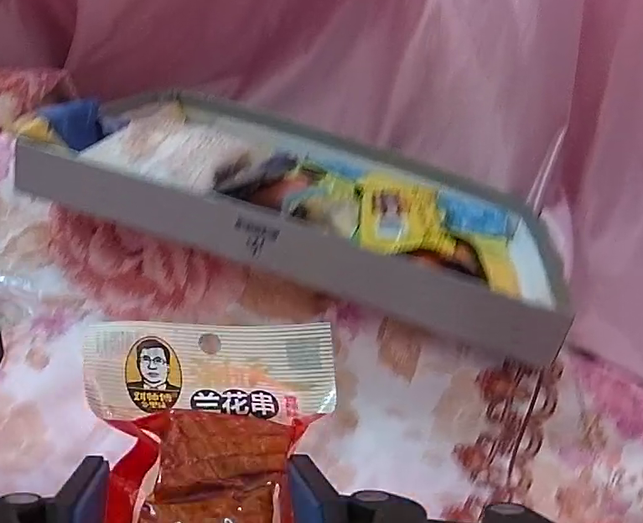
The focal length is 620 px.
Q: Let me know the depth of the red tofu snack pack at (209, 487). [centimeters] Answer in a sentence.
A: Measured from the camera, the red tofu snack pack at (209, 487) is 12.6 centimetres away.
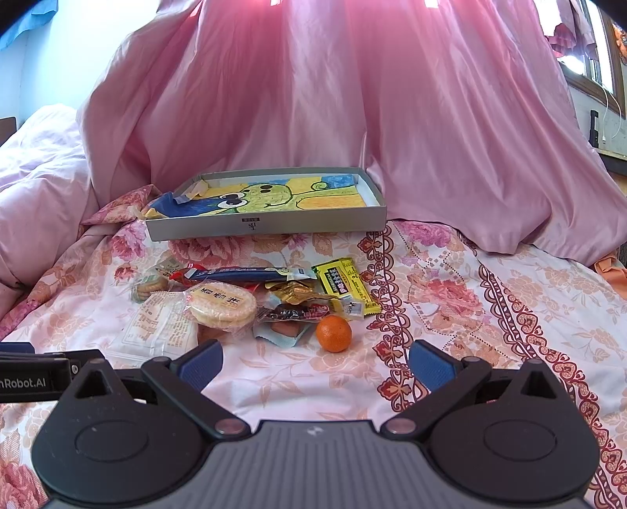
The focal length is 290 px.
Q: Let me know the depth of the mandarin at (334, 333). [centimeters] Answer in a sentence.
A: Measured from the camera, the mandarin at (334, 333) is 27.4 centimetres away.
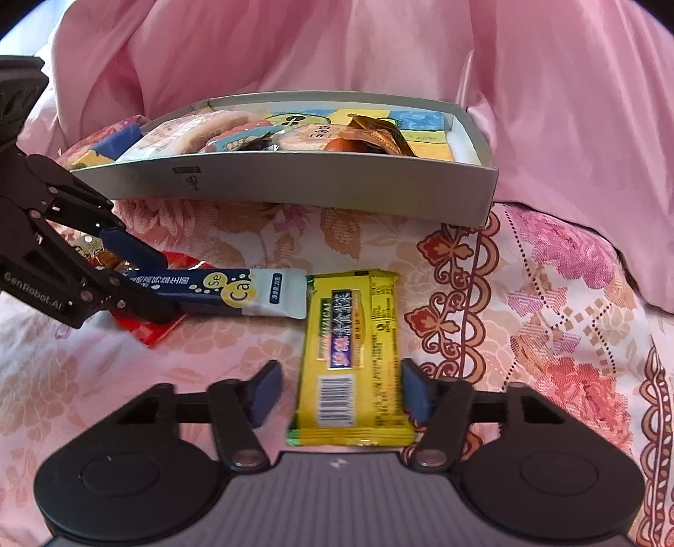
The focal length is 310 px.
Q: Let me know the depth of the yellow snack bar at (358, 362). [centimeters] Answer in a sentence.
A: Measured from the camera, the yellow snack bar at (358, 362) is 14.9 centimetres away.
